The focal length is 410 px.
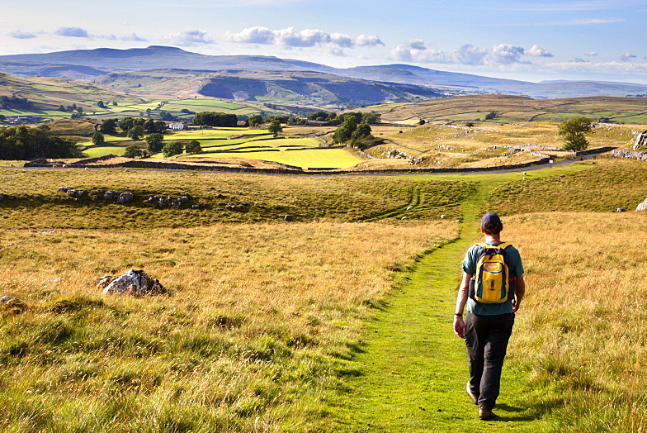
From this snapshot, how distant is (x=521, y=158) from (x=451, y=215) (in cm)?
3587

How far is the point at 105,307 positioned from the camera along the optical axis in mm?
10580

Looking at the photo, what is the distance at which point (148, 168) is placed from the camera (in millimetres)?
72447

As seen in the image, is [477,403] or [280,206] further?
[280,206]

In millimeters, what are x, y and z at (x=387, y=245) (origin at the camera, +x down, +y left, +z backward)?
(1868, -4196, -26967)

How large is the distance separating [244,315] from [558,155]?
260 ft

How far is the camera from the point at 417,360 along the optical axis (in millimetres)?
9519

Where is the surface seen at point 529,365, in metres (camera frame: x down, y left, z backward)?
(3.11, -4.30, -8.51)

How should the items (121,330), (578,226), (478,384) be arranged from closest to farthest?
(478,384) → (121,330) → (578,226)

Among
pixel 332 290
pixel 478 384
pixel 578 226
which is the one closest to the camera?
pixel 478 384

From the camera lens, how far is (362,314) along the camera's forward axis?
12.9 meters

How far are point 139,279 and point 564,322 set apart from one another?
13.0m

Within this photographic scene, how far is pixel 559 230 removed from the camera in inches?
1117

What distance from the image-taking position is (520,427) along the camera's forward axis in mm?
6541

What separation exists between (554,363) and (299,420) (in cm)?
531

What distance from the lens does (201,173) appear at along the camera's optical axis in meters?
67.2

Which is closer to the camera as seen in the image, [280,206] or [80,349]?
[80,349]

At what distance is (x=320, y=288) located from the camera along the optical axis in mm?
15829

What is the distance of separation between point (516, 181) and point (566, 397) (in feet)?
181

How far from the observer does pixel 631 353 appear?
790 centimetres

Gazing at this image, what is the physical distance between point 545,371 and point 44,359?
366 inches

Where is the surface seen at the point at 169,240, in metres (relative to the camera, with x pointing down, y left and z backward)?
(1.76, 11.39, -31.13)
